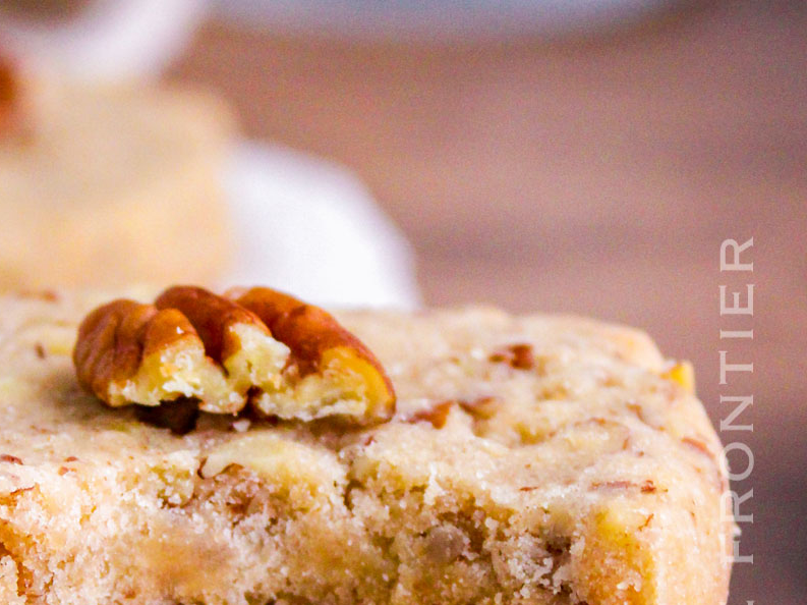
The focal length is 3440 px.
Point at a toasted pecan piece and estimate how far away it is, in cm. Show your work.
Pixel: (231, 359)
Edges: (77, 340), (385, 373)
Size in the image = sqrt((385 - 77)^2 + (373 - 340)^2) = 310 px
Physical size: about 1.8 cm
Depth = focal length * physical size / size in the image = 3440 * 1.8 / 310 = 20.0 cm
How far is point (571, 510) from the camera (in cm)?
19.1
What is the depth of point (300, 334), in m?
0.20
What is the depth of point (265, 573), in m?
0.20
